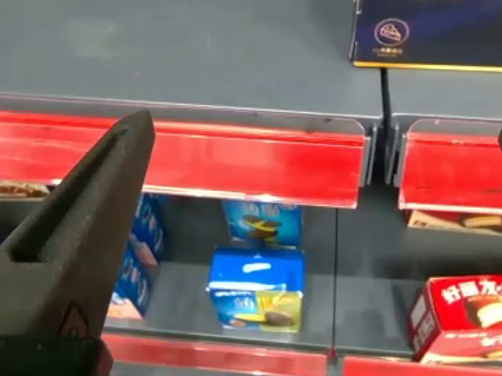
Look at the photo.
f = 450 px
(1) Jaw opening for the dark blue cracker box at (255, 279), in millimetres?
Solution: 92 millimeters.
(2) The dark blue cracker box at (255, 279) or the red shelf rail at (219, 161), which one's closer?
Solution: The red shelf rail.
